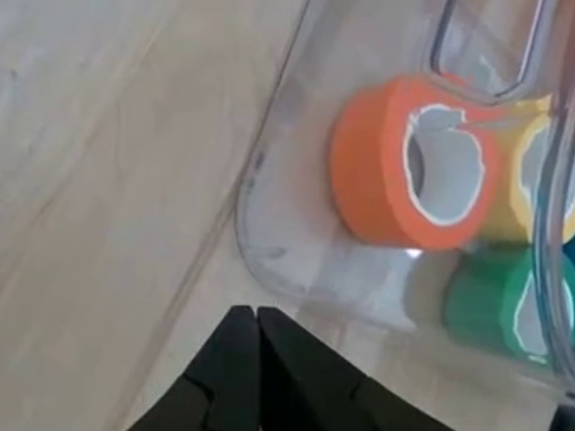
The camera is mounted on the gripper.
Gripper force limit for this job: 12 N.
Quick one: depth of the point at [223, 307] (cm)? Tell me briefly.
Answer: About 17.9 cm from the camera.
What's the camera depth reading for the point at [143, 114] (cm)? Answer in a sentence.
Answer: Its depth is about 16.0 cm.
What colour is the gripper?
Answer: The gripper is black.
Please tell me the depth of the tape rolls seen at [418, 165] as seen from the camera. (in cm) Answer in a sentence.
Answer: Its depth is about 20.9 cm.
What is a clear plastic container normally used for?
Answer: Holding or storing things
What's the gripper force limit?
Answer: 12 N
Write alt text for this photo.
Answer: A black gripper points toward a clear plastic container holding colourful rolls on a pale surface.
